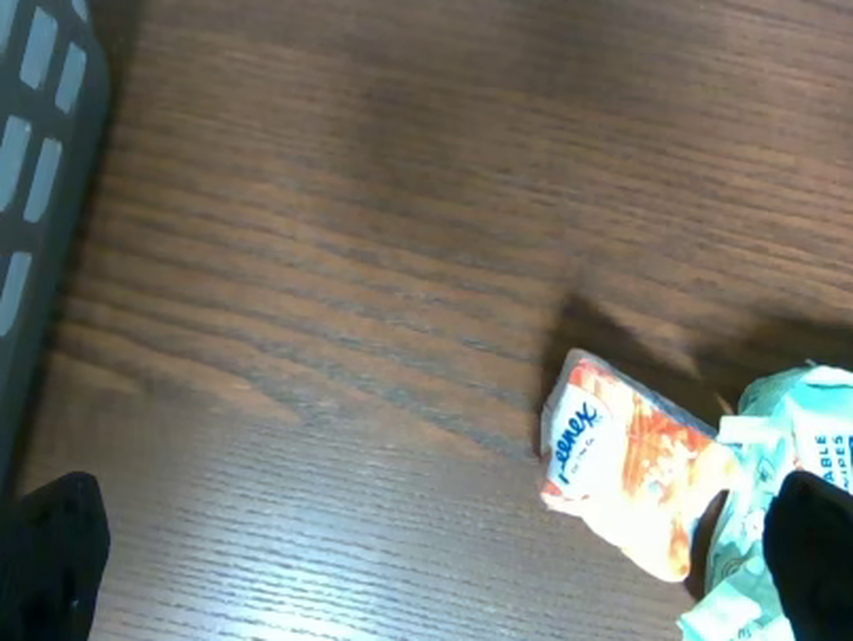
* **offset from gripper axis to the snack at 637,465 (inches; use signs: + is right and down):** [2.5, 3.1]
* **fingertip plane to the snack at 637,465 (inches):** 3.8
